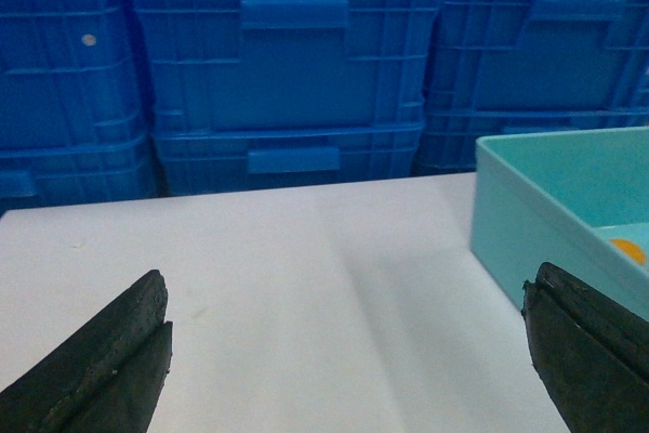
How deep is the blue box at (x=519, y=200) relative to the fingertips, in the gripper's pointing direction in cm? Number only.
17.8
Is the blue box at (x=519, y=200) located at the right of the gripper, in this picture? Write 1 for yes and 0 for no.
1
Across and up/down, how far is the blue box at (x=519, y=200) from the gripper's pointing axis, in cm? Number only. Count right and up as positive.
(13.4, -8.9)
